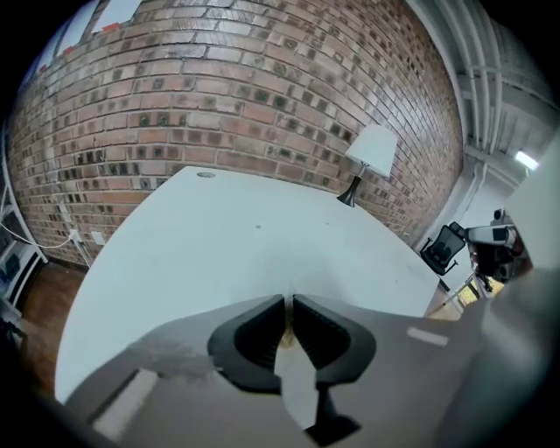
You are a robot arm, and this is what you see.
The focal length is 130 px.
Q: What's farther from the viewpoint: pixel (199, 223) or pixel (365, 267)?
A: pixel (365, 267)
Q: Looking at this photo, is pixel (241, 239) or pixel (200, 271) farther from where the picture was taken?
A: pixel (241, 239)
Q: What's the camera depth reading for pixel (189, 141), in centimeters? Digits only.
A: 35.3
